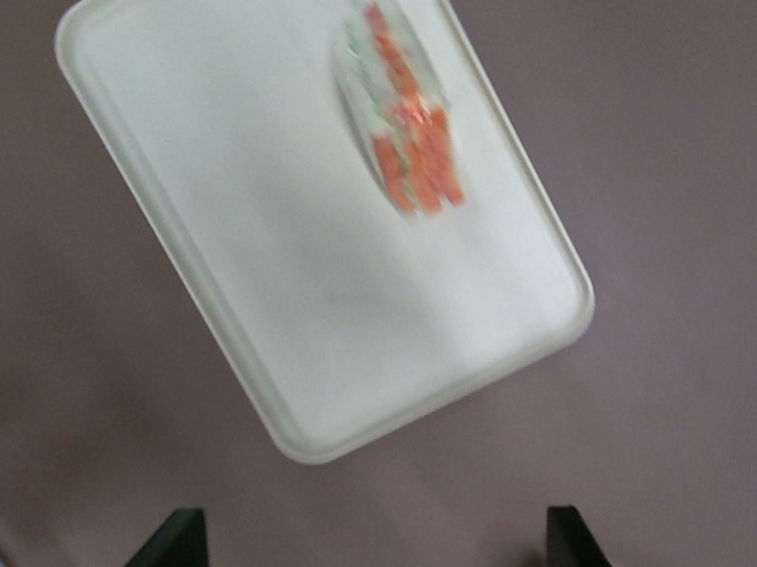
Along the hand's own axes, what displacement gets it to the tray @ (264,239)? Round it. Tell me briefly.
11 cm to the left, 7 cm up and 29 cm forward to get there.

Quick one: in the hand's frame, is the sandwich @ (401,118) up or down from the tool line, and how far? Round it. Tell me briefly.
16 cm up in the tool frame.

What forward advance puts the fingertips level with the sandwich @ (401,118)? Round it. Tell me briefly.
About 28 cm along the axis.

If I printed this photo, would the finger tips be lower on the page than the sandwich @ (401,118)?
Yes.

